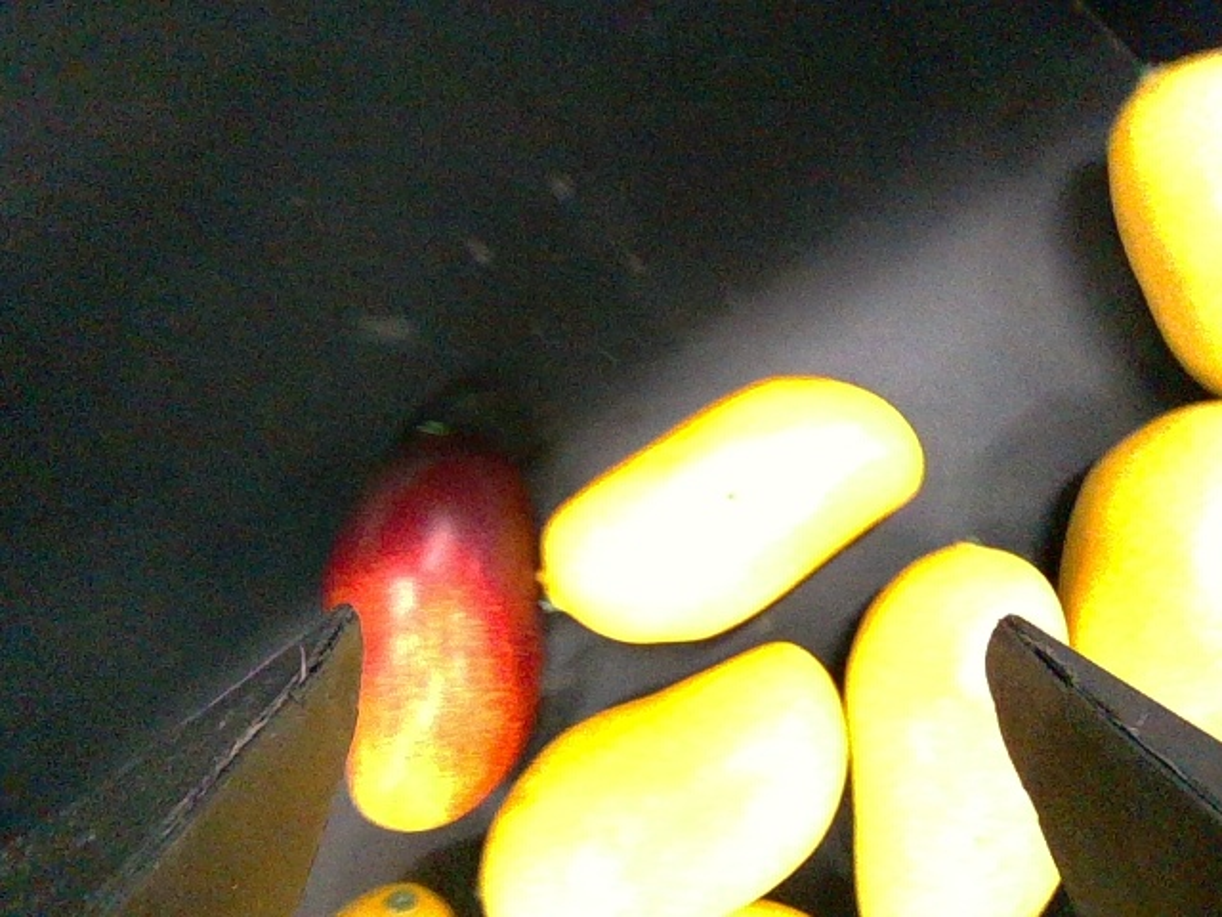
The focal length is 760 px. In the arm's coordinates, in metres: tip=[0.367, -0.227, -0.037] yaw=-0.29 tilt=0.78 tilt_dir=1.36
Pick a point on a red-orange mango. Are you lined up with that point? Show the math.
Red-orange mango: pixel (440, 650)
Where the gripper would land, going straight down: (667, 653)
Error right in the image ≈ -0.063 m
Error up in the image ≈ -0.001 m
Image right, in the arm's axes = (cos(yaw), sin(yaw)) = (cos(-0.29), sin(-0.29)) = (0.958, -0.286)
Image up, in the arm's axes = (-sin(yaw), cos(yaw)) = (0.286, 0.958)
Move = error right * image right + error up * image up = -0.063 * (0.958, -0.286) + (-0.001) * (0.286, 0.958) = (-0.061, 0.017) m
New position = tip + move = (0.367, -0.227) + (-0.061, 0.017) = (0.306, -0.210) m
Distance to move = sqrt((-0.061)^2 + 0.017^2) = 0.063 m
Lined up (within 0.02 m)? 0.063 >= 0.02, so no
